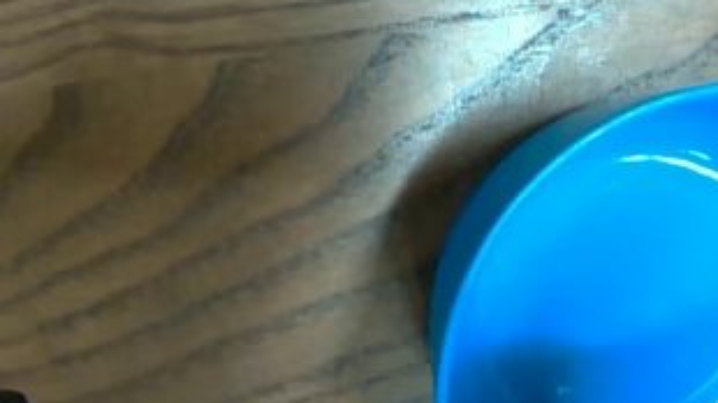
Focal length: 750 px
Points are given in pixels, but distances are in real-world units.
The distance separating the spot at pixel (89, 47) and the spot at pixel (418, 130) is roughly 6.3 centimeters.
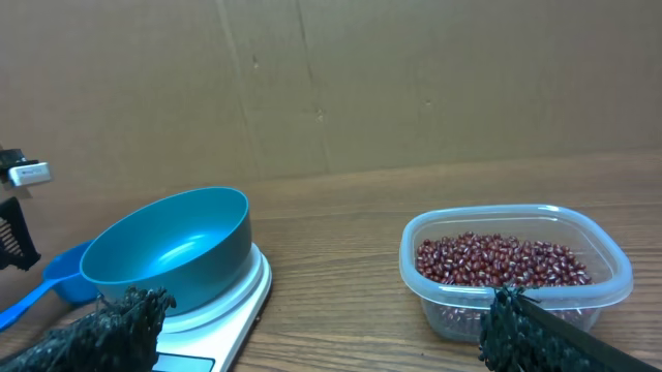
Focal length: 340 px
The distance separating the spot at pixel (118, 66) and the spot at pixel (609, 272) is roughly 79.0 centimeters.
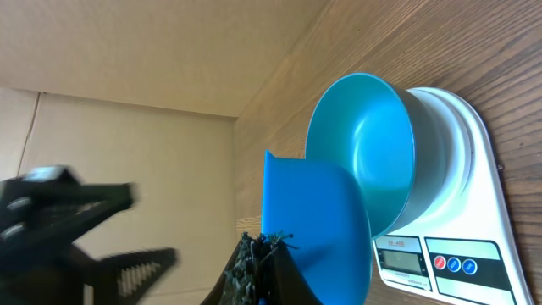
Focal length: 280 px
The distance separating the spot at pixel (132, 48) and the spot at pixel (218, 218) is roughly 61.1 centimeters.
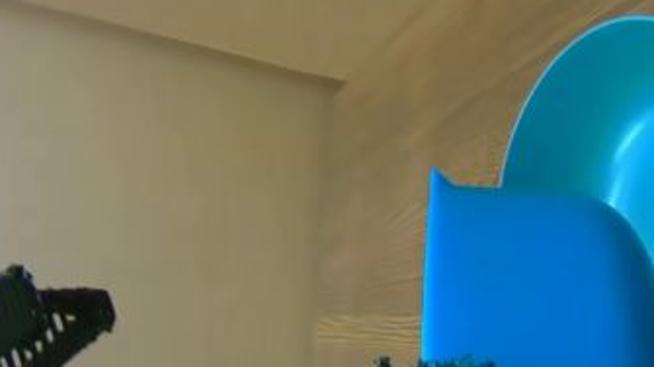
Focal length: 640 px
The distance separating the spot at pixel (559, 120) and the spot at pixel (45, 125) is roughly 74.7 centimeters.
